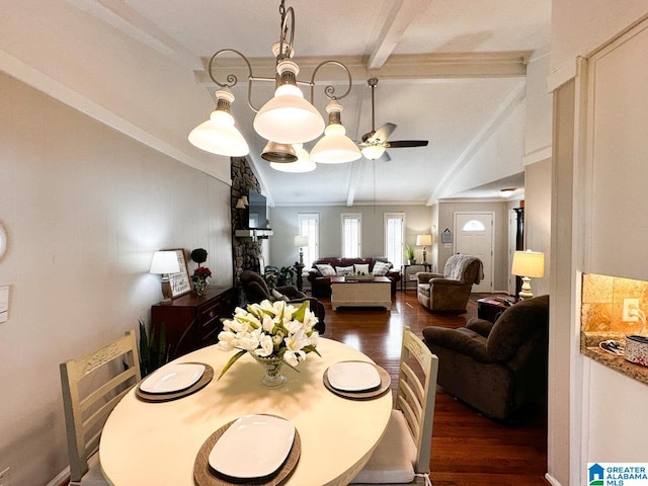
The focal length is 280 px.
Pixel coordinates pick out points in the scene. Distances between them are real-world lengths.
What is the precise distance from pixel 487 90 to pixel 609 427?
12.5 feet

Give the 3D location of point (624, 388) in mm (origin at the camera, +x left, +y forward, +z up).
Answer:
(-1399, 1302, -677)

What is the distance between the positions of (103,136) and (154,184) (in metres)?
0.67

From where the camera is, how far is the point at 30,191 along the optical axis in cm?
155

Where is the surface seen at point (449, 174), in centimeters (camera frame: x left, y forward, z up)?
(-276, 617, 151)

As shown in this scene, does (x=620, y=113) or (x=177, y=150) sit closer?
(x=620, y=113)

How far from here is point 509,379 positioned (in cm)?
209

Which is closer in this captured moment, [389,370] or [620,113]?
[620,113]

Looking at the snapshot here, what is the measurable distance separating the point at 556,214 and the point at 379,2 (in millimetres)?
1969

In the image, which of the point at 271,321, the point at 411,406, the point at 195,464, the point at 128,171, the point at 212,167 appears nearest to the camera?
the point at 195,464

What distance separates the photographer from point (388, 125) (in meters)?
3.23

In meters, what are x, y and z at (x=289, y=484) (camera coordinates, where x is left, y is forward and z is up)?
(0.10, 0.77, -0.67)

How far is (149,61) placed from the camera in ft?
8.27

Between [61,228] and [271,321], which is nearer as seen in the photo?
[271,321]

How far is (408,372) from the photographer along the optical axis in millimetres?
1462

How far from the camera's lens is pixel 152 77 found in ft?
8.47

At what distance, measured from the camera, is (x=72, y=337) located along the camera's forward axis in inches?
71.1

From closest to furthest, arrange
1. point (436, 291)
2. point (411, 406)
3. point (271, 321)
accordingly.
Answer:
1. point (271, 321)
2. point (411, 406)
3. point (436, 291)

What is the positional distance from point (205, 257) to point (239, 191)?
6.77 feet

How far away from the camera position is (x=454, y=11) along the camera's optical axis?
7.54 ft

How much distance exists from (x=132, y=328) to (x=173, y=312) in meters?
0.33

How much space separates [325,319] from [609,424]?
3910 mm

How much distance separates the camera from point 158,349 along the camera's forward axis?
2.36 m
